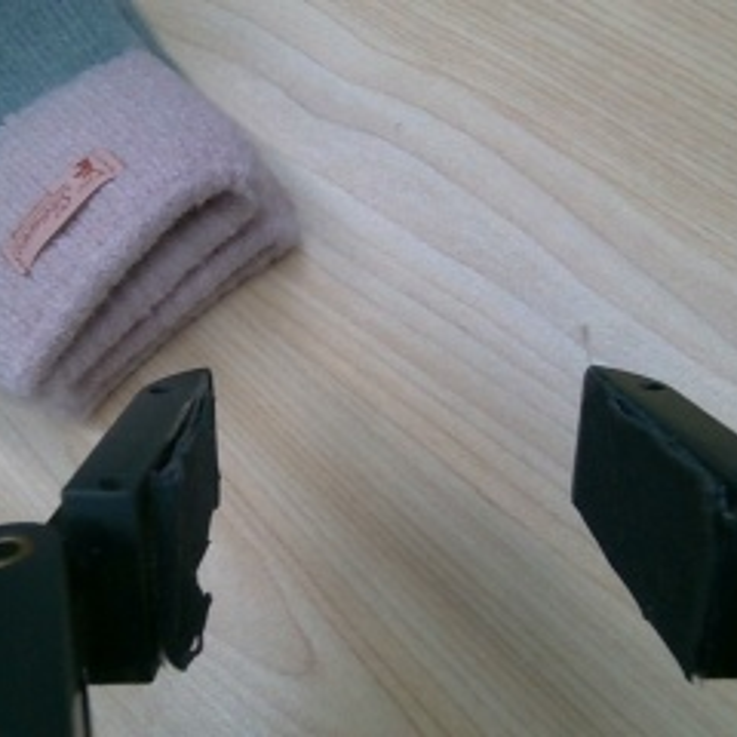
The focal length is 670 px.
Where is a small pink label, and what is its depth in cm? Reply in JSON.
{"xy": [99, 167], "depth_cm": 14.6}
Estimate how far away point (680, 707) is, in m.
0.141
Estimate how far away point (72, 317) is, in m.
0.142
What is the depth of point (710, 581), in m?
0.070
